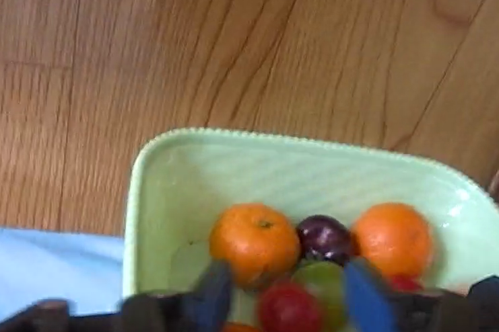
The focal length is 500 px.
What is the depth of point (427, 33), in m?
0.228
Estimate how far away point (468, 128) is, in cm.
27.6
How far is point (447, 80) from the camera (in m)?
0.251
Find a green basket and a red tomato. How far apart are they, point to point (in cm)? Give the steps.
Green basket: at (189, 175), depth ≈ 20.7 cm
Red tomato: at (290, 314), depth ≈ 17.2 cm
Difference in the image plane ≈ 6.4 cm
Depth difference = 20.7 - 17.2 = 3.5 cm
Total distance = √(difference in the image plane² + depth difference²) = √(6.4² + 3.5²) = 7.3 cm
